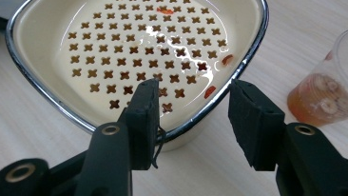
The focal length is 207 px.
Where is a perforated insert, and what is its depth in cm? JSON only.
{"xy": [142, 43], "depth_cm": 19.9}
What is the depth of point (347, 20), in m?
0.293
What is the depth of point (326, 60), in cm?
17.0
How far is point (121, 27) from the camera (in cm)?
20.6
